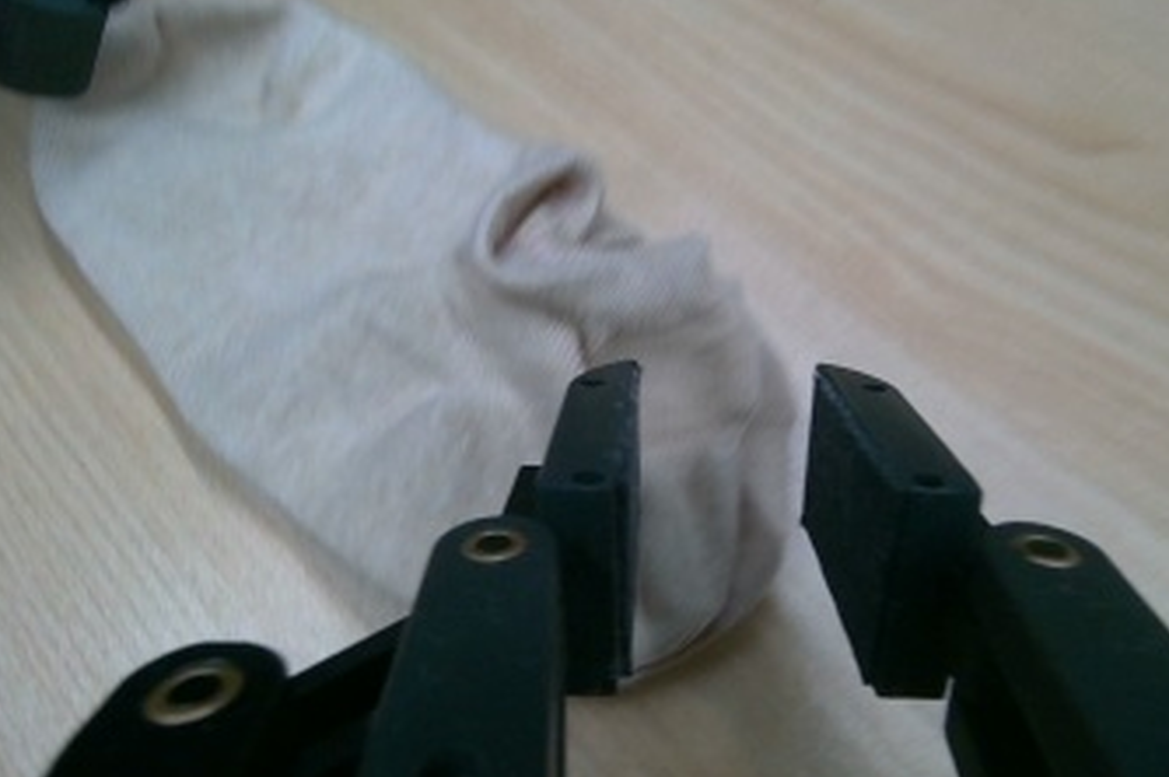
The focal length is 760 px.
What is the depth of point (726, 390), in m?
0.11
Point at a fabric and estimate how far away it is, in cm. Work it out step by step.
Location: (362, 267)
Edge pixels: (287, 513), (541, 148)
Size in the image = sqrt((541 - 287)**2 + (513 - 148)**2) = 445 px
Physical size ~ 8.3 cm
Distance = focal length * physical size / size in the image = 760 * 8.3 / 445 = 14.2 cm
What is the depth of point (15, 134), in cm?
18.2
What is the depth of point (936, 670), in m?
0.07
